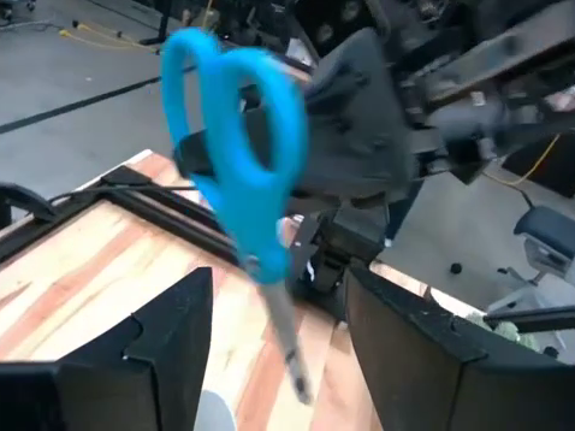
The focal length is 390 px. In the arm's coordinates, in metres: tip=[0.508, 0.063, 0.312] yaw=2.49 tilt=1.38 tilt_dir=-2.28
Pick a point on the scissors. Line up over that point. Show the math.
Scissors: pixel (235, 154)
Where the gripper would land: below the picture
Offset right in the picture ≈ -0.022 m
Offset up in the picture ≈ 0.019 m
Picture right, in the arm's axes = (cos(yaw), sin(yaw)) = (cos(2.49), sin(2.49)) = (-0.795, 0.606)
Picture up, in the arm's axes = (-sin(yaw), cos(yaw)) = (-0.606, -0.795)
Move = offset right × picture right + offset up × picture up = -0.022 × (-0.795, 0.606) + 0.019 × (-0.606, -0.795) = (0.006, -0.028) m
New position = tip + move = (0.508, 0.063) + (0.006, -0.028) = (0.514, 0.035) m
Distance to move = √(0.006² + (-0.028)²) = 0.029 m
Lined up before moving (within 0.02 m)? 0.029 ≥ 0.02, so no
